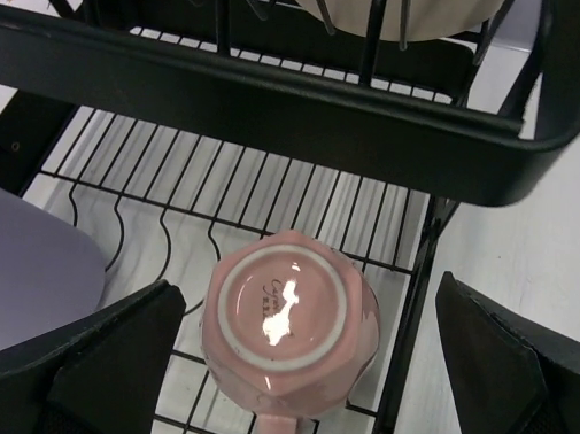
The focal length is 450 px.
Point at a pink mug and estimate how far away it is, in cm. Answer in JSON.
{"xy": [292, 327], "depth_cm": 15.9}
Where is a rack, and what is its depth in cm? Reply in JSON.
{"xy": [269, 80], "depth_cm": 6.6}
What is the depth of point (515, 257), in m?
0.313
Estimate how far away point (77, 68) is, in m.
0.074
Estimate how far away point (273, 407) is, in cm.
16.2
